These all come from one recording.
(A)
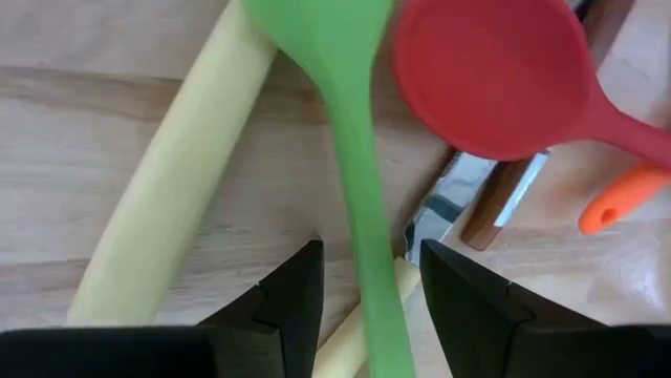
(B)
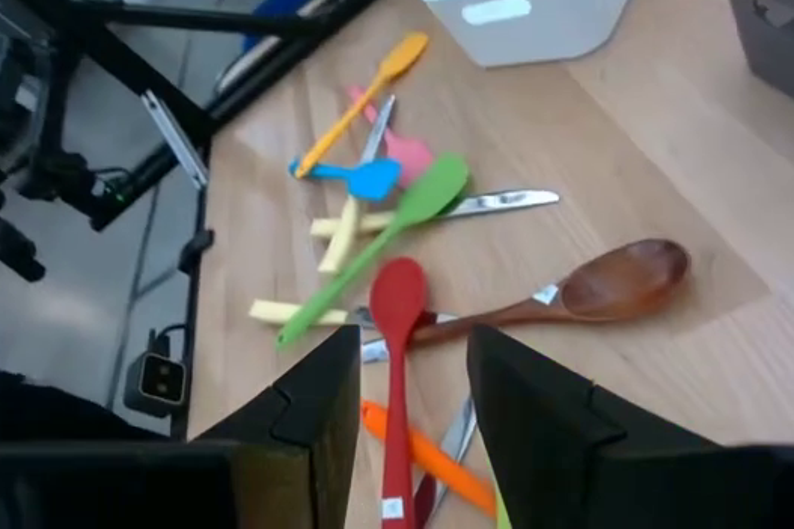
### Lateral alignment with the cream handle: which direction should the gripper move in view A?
left

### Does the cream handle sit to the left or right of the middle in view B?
left

